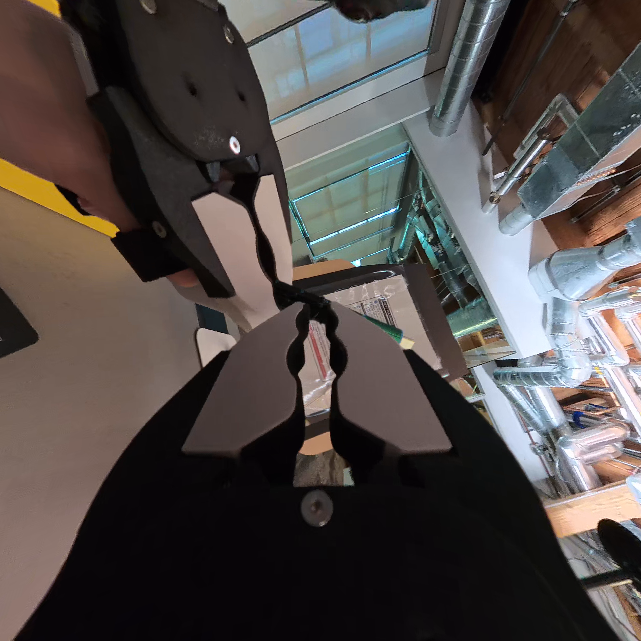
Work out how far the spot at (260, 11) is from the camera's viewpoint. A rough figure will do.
2.17 metres

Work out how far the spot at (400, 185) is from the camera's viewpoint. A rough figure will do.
4.98 metres

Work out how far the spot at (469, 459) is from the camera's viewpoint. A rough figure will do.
0.06 metres

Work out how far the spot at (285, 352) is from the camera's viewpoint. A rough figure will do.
0.09 metres

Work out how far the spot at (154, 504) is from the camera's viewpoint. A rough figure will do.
0.05 metres

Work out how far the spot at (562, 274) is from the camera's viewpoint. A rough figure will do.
2.24 metres

